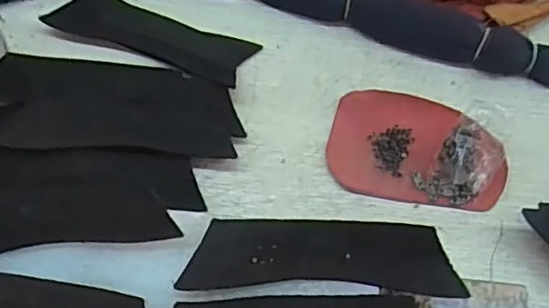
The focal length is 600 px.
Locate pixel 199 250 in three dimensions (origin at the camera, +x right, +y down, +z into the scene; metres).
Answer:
(-0.065, 0.084, 0.519)

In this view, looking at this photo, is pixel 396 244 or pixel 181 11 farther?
pixel 181 11

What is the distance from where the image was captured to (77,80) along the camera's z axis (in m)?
0.661

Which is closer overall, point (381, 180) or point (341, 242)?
point (341, 242)

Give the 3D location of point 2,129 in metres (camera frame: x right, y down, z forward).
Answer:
(-0.289, -0.026, 0.642)

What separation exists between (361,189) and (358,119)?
0.087 meters

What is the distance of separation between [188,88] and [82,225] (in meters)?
0.207

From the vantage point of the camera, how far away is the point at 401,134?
2.187 ft

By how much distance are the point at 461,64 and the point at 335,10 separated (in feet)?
0.547

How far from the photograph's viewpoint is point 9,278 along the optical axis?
1.645ft

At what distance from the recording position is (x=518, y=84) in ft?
2.325

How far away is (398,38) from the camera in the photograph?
0.748 metres

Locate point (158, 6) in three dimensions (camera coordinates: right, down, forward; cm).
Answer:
(-14.2, -18.1, 74.6)

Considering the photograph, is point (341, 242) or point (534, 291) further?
point (534, 291)

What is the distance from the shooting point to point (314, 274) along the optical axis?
0.518 metres

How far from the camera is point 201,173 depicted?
64.5 centimetres

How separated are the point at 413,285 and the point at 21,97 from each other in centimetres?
46.5

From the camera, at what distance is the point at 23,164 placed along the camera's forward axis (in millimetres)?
612

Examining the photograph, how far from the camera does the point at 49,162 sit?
612 millimetres

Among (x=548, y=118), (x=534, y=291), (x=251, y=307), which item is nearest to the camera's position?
(x=251, y=307)

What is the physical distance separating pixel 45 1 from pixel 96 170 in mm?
271

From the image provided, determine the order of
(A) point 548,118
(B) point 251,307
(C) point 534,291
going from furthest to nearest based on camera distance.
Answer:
(A) point 548,118, (C) point 534,291, (B) point 251,307

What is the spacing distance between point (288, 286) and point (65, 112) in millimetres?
310
